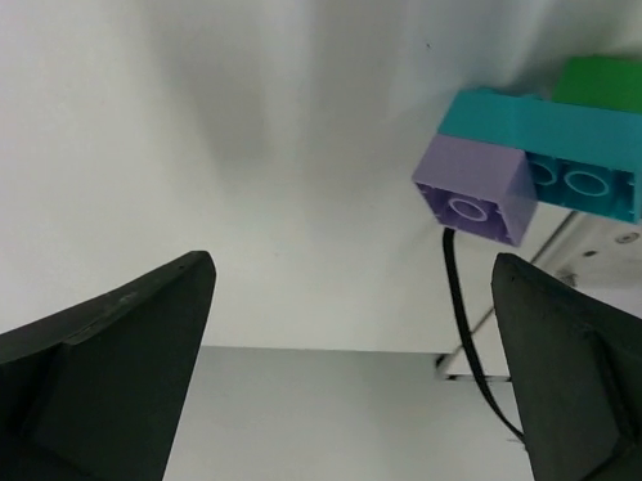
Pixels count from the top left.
Seen from the camera, which direction should I sweep my arm to get from the green brick @ column 628, row 85 over to the light purple brick @ column 476, row 187: right or left? Answer: left
If you tore the picture into two strips with a vertical tear separating the light purple brick @ column 476, row 187 from the green brick @ column 628, row 85, which strip would the light purple brick @ column 476, row 187 be on, the left or right strip? Answer: left
